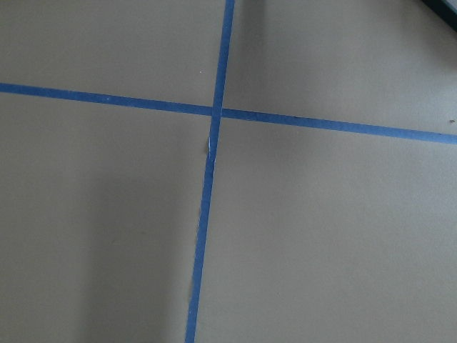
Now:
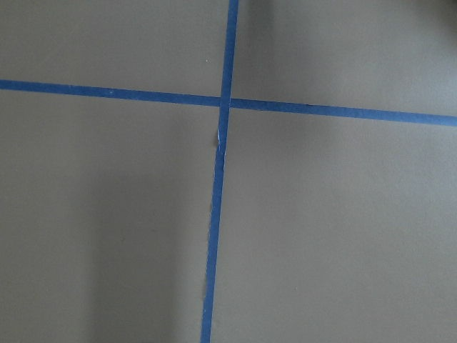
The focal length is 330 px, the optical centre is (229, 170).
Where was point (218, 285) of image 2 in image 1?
[203, 287]
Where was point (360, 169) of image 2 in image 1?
[343, 180]
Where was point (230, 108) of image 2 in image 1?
[222, 118]
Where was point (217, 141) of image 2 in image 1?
[207, 148]
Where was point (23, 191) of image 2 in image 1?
[19, 191]
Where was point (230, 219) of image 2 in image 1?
[218, 224]
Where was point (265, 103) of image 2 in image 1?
[255, 114]
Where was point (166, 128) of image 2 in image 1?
[159, 135]
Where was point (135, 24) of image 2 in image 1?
[133, 35]
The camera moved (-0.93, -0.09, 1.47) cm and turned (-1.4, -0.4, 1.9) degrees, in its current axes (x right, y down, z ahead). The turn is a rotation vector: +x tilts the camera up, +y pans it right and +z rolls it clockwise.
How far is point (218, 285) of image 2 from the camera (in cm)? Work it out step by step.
Match in image 1: (203, 287)
Lens distortion: small
Without the rotation = (203, 287) rotated by (1.4, 0.4, -1.9) degrees = (209, 279)
Parallax in x = 209 - 218 = -9 px, too small to triangulate
Depth by eye: about 33.9 cm
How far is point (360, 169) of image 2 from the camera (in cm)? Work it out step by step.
Match in image 1: (343, 180)
Lens distortion: small
Without the rotation = (343, 180) rotated by (1.4, 0.4, -1.9) degrees = (346, 168)
Parallax in x = 346 - 360 = -14 px
Pixels from centre = 346 - 229 = 117 px
Depth = (focal length * move right - pixels from centre * move ahead) / parallax = (330 * (-0.93) - 117 * 1.47) / (-14) = (-306.9 - 171.99) / (-14) = -478.89 / (-14) = 34.2 cm
